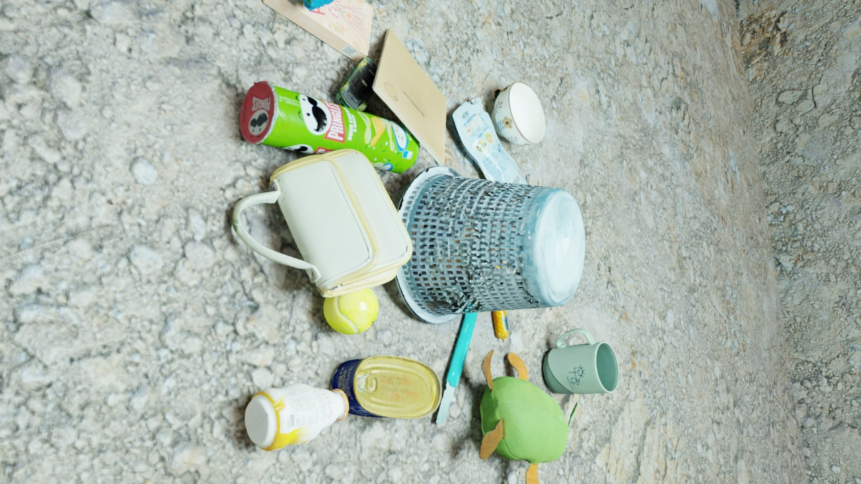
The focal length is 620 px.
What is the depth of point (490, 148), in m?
1.02
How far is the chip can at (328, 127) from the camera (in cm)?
77.0
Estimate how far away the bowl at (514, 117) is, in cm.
110.1
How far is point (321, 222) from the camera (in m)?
0.66
